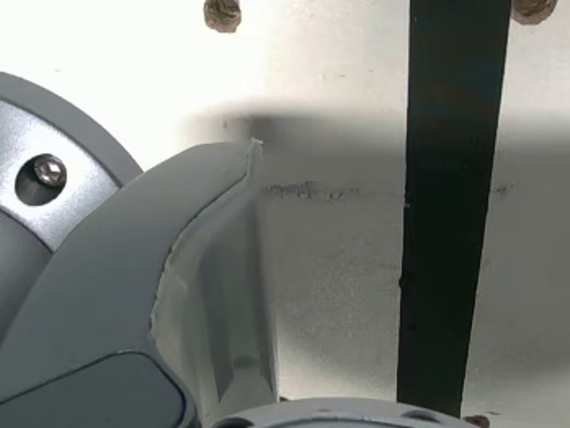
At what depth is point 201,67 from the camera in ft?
0.489

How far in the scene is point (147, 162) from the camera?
0.168 metres

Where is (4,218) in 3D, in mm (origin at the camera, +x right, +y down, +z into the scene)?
(-71, 1, 158)

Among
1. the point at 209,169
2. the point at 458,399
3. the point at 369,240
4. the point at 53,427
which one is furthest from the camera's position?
the point at 458,399

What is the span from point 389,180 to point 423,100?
0.023 metres

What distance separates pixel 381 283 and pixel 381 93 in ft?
0.189

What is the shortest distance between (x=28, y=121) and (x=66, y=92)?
12mm

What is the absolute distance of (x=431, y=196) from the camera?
160 mm

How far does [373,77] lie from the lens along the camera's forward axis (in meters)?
0.144

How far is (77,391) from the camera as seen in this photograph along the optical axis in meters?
0.071

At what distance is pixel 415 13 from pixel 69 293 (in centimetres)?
9.2

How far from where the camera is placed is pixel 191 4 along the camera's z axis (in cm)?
14.1

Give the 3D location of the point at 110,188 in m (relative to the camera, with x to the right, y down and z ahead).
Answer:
(-0.045, -0.007, 0.162)

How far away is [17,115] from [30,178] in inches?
0.64

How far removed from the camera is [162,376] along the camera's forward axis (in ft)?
0.235

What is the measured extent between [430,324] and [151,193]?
11.1 centimetres

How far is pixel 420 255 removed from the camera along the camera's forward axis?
171 millimetres

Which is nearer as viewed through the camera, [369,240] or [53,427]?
[53,427]

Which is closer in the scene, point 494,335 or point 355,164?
point 355,164

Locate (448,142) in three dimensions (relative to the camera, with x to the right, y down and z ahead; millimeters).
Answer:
(38, -17, 150)

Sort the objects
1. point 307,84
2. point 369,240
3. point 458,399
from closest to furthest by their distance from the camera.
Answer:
point 307,84 → point 369,240 → point 458,399

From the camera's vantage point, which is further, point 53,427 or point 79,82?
point 79,82

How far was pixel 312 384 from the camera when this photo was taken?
0.210m
